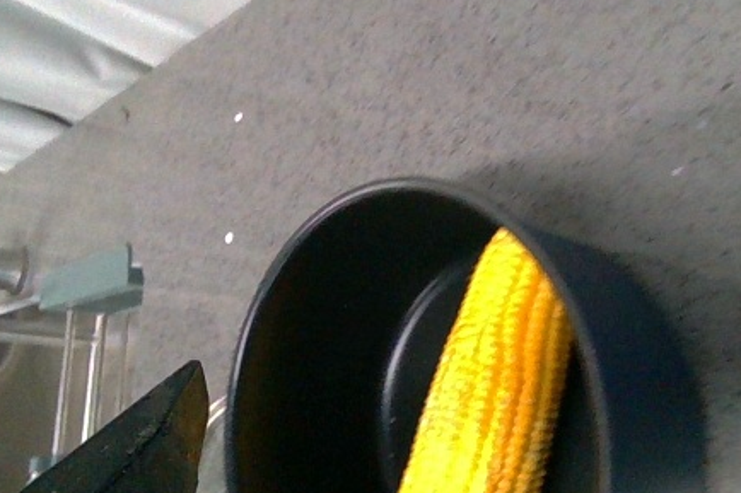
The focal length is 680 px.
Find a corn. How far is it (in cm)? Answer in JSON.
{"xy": [473, 475], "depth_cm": 23.4}
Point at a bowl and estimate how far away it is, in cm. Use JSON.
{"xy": [352, 313], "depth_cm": 31.1}
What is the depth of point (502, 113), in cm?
32.1
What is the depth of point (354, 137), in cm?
39.6
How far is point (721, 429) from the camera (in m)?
0.229
